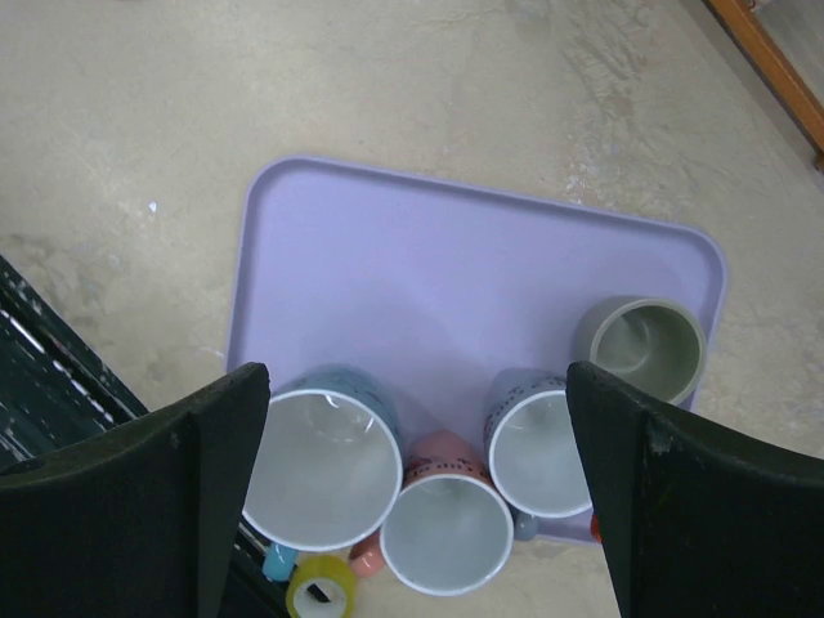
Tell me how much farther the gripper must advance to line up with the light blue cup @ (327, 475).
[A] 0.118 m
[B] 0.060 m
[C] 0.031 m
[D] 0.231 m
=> C
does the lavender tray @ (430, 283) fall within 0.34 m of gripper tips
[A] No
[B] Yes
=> B
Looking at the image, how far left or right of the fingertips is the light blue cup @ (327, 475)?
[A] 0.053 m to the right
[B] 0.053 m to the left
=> B
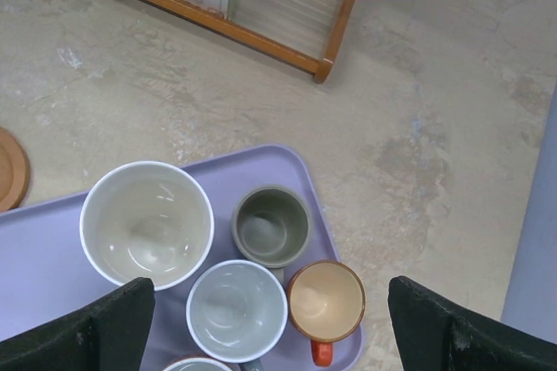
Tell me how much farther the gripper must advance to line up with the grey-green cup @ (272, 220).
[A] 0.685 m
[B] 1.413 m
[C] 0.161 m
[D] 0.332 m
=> C
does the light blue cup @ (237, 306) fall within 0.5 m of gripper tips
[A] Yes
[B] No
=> A
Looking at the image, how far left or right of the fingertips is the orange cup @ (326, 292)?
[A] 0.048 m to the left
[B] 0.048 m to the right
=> B
